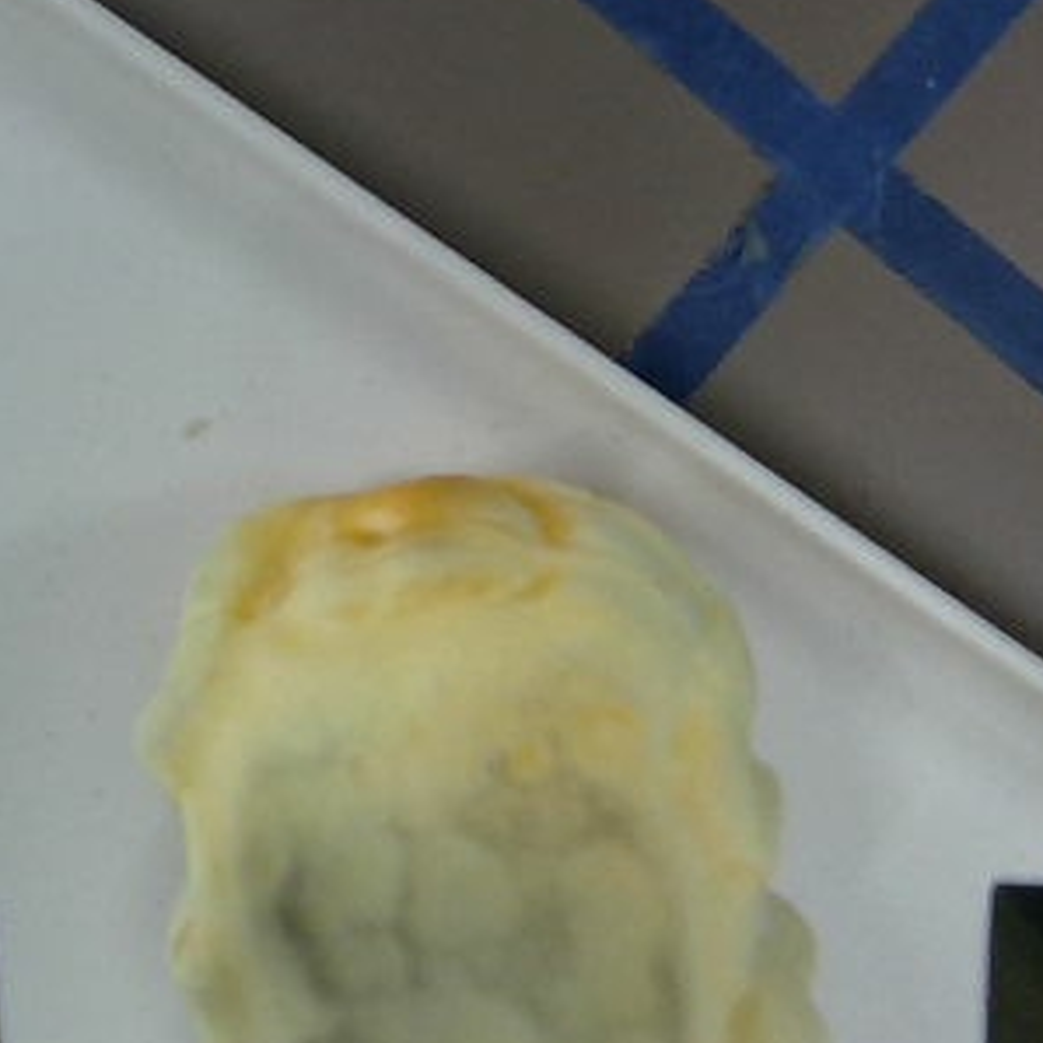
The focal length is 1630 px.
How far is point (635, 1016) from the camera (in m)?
0.166
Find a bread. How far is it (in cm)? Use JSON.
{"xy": [488, 943], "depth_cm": 16.6}
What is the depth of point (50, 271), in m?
0.201
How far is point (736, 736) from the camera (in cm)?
17.3
